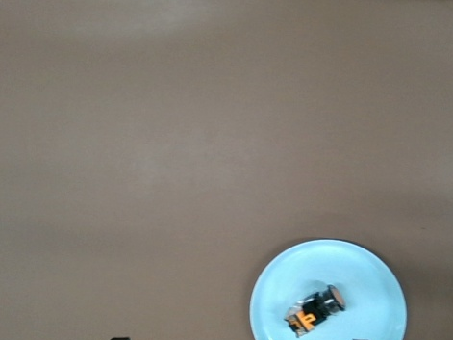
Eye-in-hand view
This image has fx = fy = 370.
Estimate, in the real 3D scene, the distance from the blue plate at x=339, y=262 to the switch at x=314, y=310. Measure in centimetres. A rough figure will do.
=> Roughly 7 centimetres.
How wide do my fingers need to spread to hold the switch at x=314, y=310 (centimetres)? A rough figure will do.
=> Somewhere near 3 centimetres.
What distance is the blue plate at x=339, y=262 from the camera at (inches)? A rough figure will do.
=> 18 inches or so.
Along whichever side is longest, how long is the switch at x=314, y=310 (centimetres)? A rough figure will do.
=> Maybe 7 centimetres.
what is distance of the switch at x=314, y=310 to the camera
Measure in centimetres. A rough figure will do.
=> The switch at x=314, y=310 sits about 43 centimetres away.
